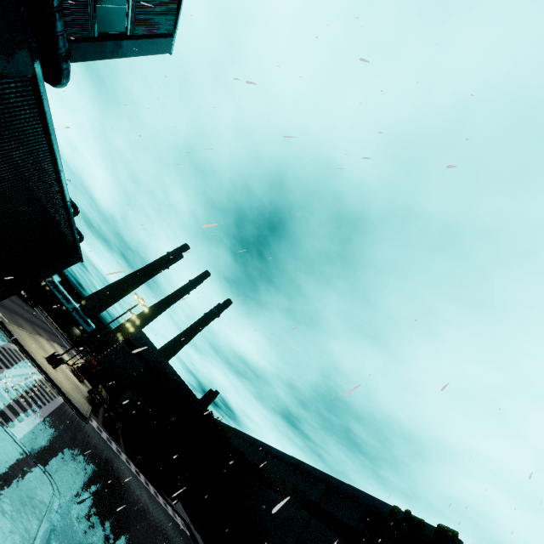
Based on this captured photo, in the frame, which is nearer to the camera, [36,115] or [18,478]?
[36,115]

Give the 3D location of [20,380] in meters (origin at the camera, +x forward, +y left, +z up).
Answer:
(16.11, 14.88, -6.42)

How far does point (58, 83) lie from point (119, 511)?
20838mm

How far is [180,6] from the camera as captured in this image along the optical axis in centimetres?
1311

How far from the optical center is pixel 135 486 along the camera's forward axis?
70.3 ft

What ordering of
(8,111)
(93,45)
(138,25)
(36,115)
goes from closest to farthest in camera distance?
(8,111), (36,115), (93,45), (138,25)

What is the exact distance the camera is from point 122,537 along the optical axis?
12227 millimetres

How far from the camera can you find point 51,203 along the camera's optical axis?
21.4 feet

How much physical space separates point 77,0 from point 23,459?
16.8 meters

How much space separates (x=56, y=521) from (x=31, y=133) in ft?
36.9

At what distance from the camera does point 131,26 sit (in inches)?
499

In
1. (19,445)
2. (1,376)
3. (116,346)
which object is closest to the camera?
(19,445)

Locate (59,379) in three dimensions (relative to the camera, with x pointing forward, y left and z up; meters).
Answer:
(24.66, 19.30, -9.75)

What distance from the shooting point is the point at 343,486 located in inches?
909

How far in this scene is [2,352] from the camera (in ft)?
55.7

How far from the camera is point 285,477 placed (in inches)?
1117

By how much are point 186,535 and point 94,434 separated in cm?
1273

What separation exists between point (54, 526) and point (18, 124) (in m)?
11.1

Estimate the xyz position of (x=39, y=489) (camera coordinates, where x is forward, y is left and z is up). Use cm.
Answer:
(857, 732, -684)

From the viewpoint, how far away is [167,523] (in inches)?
858

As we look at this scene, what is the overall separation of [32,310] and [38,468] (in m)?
63.5

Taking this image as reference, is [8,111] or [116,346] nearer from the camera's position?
[8,111]

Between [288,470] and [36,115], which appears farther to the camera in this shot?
[288,470]
